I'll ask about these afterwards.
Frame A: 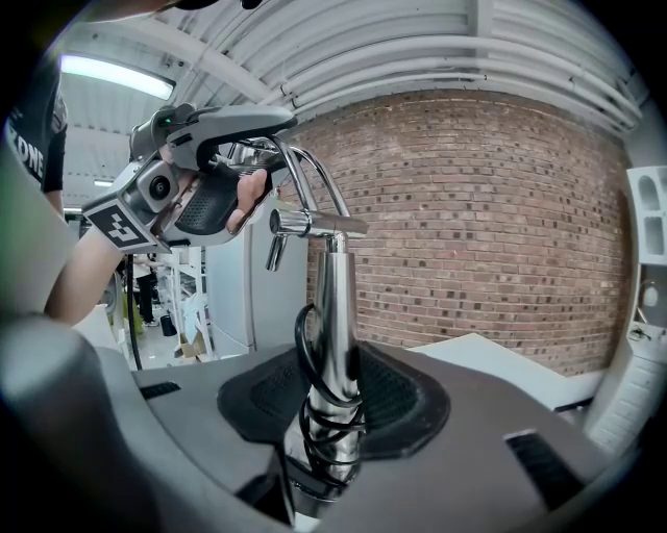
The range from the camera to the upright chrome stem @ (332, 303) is 9.3 cm.
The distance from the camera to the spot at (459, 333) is 77.5 cm.
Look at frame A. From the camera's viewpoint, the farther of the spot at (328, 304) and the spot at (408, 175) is the spot at (408, 175).
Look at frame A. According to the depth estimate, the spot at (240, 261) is 69.9 cm from the camera.
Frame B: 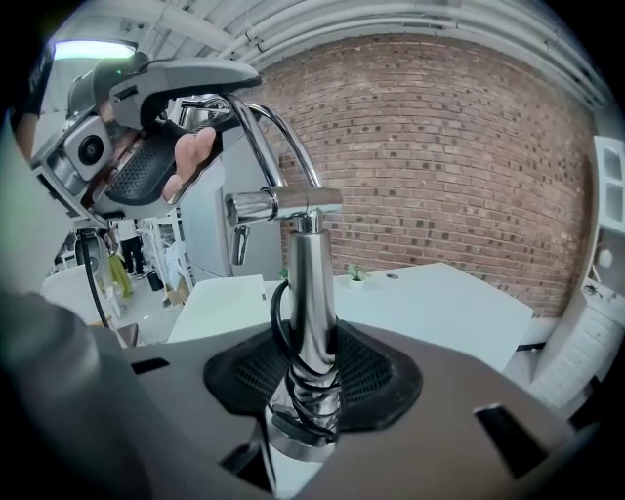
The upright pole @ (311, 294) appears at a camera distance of 8.8 cm.
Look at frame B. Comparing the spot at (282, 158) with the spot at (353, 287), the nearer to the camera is the spot at (353, 287).
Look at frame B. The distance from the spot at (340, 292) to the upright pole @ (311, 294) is 46.5 cm.
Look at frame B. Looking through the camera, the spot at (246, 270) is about 88.5 cm away.
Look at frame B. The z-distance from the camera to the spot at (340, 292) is 52.2 cm.
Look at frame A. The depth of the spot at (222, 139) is 9.2 cm.
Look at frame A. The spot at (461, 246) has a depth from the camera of 76.8 cm.
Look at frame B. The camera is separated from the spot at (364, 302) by 46.2 cm.
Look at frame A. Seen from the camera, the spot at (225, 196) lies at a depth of 11.1 cm.
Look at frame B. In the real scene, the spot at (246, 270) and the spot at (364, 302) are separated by 73.1 cm, point to point.
